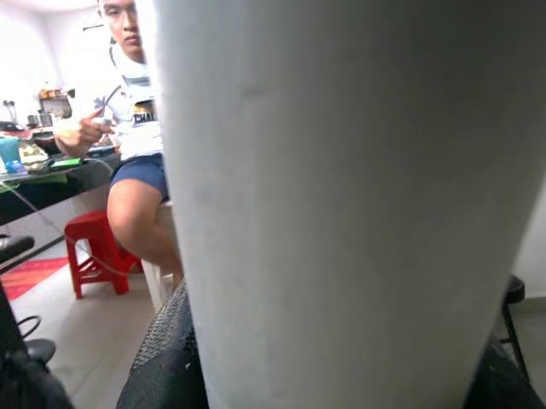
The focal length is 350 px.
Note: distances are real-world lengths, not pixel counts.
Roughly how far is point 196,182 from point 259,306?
0.87 inches

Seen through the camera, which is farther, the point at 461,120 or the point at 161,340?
the point at 161,340

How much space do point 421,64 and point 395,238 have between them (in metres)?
0.02

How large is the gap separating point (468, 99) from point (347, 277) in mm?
29

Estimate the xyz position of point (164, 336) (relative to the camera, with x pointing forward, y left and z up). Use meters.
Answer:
(0.065, 0.021, -0.025)

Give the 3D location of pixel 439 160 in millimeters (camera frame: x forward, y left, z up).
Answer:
(45, -22, 6)

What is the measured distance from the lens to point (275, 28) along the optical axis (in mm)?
42

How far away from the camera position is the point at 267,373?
0.06m

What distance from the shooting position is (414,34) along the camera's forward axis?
0.04m

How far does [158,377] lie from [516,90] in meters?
0.07

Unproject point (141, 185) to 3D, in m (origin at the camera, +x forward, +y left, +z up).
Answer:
(0.880, 0.337, 0.044)

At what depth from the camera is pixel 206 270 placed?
59 millimetres

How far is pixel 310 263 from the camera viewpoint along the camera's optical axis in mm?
51

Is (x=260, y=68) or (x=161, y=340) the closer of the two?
(x=260, y=68)

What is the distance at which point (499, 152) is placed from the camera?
0.151 feet

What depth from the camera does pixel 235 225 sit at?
0.173 feet

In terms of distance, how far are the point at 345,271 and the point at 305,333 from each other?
13mm

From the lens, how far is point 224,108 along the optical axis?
4.7cm

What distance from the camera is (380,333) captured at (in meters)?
0.05
